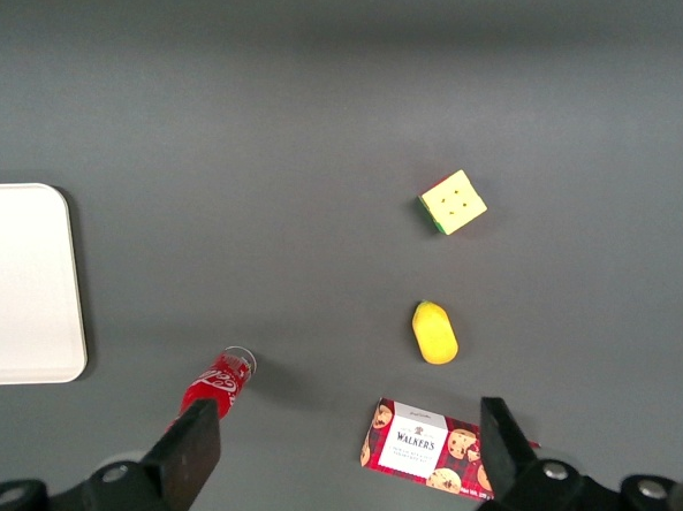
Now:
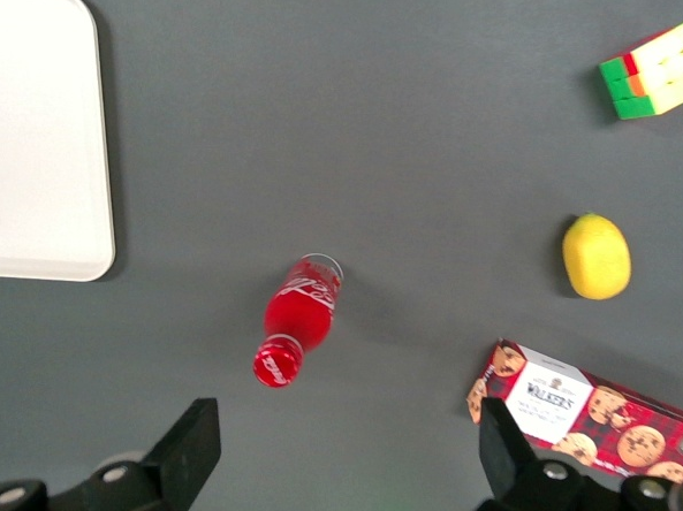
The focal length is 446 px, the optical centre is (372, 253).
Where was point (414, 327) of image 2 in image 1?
[313, 395]
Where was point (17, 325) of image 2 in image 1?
[15, 419]
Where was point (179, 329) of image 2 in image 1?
[137, 411]
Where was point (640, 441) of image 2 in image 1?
hidden
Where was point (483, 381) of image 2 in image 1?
[368, 433]
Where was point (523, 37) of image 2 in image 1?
[361, 183]
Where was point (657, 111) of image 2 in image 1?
[447, 232]
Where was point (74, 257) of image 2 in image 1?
[56, 364]
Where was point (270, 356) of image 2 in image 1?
hidden
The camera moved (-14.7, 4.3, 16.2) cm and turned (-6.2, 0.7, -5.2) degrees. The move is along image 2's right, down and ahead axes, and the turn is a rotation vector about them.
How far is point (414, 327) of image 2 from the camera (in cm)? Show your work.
Same point in image 1: (313, 395)
Lens distortion: small
Corrected for the turn = (313, 395) rotated by (6.2, -0.7, 5.2) degrees = (299, 338)
Shift in x = 299 − 414 = -115 px
Pixels from centre = 299 − 372 = -73 px
Depth = (focal length × move right − pixels from centre × move ahead) / shift = (446 × (-14.7) − (-73) × 16.2) / (-115) = (-6556.2 − (-1182.6)) / (-115) = -5373.6 / (-115) = 46.7 cm
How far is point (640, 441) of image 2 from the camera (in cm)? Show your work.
Same point in image 1: hidden, so can't triangulate
Estimated depth ≈ 45.5 cm
